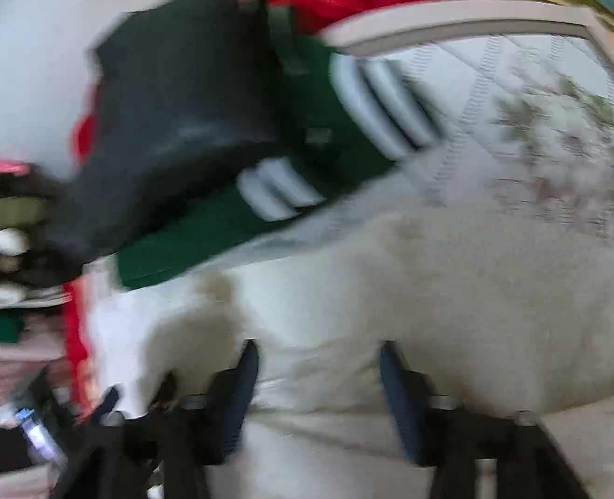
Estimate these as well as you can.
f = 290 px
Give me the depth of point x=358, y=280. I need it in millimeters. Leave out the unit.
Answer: 201
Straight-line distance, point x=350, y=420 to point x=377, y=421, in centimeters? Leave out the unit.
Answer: 2.3
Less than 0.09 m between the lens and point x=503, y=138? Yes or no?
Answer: No
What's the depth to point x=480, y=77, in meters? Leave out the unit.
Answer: 0.189
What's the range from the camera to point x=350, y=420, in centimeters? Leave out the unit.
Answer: 20.4
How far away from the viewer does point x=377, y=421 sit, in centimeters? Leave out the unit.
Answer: 19.3
